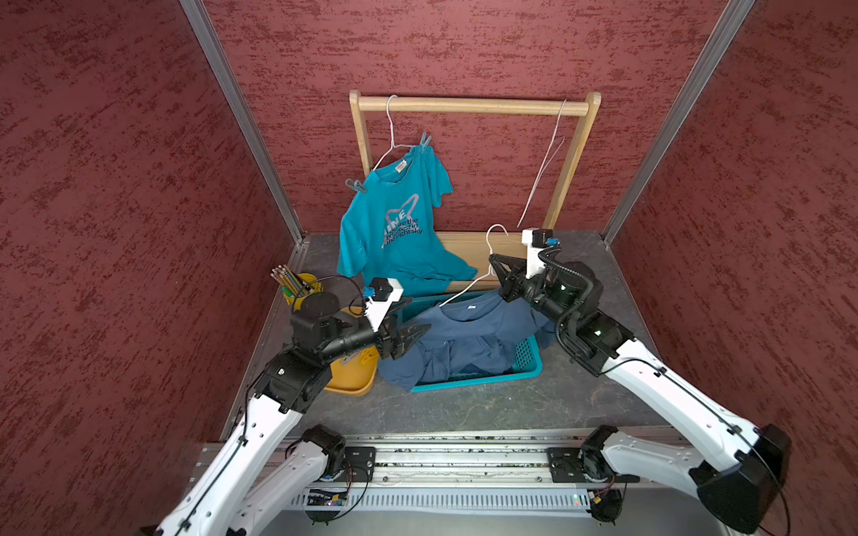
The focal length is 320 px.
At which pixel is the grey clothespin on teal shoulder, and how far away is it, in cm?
(357, 186), 71.1 cm
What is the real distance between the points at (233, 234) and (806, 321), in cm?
128.4
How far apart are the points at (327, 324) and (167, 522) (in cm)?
28.7
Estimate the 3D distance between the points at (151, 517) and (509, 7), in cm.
128.9
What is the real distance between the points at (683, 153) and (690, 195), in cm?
12.8
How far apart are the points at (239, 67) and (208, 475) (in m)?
0.897
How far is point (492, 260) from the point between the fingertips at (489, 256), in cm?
1.4
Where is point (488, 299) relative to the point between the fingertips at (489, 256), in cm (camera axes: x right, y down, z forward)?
0.2, 9.4, 4.1
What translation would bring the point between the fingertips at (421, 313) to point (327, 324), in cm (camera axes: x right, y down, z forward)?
-13.3, -0.5, -14.7
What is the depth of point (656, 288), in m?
0.997
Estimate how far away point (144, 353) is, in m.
0.616
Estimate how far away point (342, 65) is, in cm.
80.8
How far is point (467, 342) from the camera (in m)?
0.840
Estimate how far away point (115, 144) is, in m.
0.557
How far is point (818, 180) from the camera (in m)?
0.576
